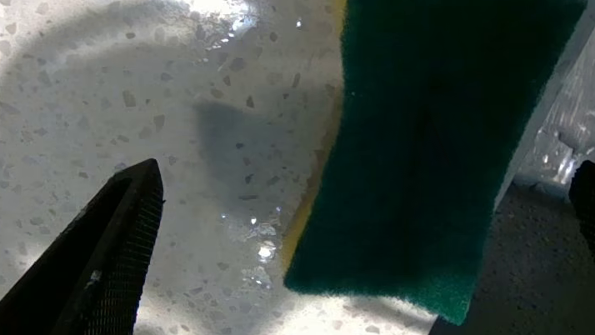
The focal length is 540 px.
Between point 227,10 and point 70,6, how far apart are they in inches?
1.67

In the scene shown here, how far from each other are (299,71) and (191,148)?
0.040 m

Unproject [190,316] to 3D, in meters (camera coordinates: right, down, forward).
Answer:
(-0.037, 0.051, 0.185)

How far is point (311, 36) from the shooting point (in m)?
0.150

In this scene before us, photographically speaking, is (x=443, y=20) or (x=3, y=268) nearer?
(x=443, y=20)

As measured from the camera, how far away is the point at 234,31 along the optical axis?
15.0 centimetres

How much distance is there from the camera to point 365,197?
0.507 ft

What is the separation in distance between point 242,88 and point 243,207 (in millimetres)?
37

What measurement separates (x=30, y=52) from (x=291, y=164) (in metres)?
0.079

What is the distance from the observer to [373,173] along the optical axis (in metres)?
0.152

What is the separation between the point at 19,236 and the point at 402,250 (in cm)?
12.2

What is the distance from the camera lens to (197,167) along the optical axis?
165 mm

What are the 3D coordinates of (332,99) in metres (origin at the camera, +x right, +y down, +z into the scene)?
(0.010, -0.019, 0.155)

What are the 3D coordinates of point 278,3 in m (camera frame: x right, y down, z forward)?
(-0.005, -0.043, 0.147)

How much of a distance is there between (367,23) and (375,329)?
10.3 cm

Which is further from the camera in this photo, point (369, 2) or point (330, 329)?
point (330, 329)

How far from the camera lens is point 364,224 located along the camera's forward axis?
6.18 inches

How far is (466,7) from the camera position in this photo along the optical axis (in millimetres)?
131

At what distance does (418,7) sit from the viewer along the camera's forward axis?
5.27 inches

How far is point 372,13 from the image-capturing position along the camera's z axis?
0.136 m

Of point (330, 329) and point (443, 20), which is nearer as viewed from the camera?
point (443, 20)
